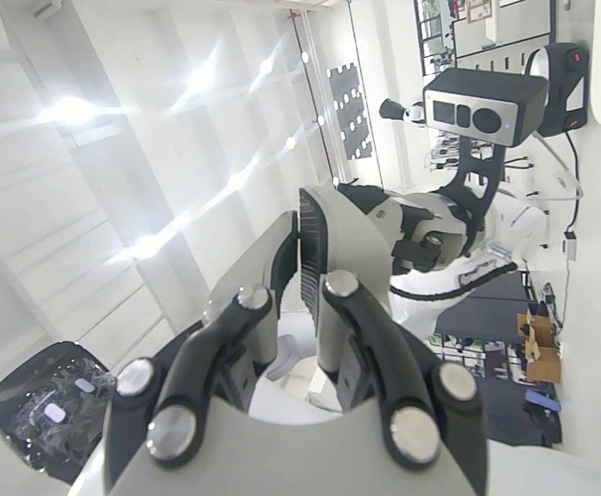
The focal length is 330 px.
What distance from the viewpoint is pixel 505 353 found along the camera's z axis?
14.776 feet

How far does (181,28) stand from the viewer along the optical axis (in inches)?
165.05

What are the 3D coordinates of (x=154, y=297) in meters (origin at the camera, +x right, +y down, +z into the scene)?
(-1.849, 0.587, 4.167)

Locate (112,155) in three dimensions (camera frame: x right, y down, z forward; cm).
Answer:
(-223.1, -111.5, 365.6)

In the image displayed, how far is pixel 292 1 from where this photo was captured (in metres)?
5.674

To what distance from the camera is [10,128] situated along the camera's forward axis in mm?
2553

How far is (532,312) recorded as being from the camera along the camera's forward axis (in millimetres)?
4384

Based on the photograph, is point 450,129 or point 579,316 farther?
point 579,316

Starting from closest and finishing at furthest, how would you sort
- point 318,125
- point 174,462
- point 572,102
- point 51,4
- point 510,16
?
point 174,462
point 572,102
point 510,16
point 51,4
point 318,125

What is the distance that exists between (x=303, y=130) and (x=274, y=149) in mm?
1104

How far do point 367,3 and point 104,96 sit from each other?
5.580m

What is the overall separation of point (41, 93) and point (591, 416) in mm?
5672

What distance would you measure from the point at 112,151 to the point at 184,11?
2424 mm

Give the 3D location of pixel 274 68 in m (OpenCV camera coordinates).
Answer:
(-0.535, -3.656, 6.057)

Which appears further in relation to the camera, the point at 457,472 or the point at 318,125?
the point at 318,125

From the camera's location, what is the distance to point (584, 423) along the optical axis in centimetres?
318.7

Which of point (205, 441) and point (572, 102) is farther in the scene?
point (572, 102)

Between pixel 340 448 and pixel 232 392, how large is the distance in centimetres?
3.3

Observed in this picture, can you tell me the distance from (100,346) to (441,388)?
13.503 ft

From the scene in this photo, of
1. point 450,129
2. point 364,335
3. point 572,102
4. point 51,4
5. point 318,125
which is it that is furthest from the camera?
point 318,125

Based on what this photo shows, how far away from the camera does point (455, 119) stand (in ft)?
0.736

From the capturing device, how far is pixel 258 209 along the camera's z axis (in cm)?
586.2

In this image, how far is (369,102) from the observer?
22.239 ft
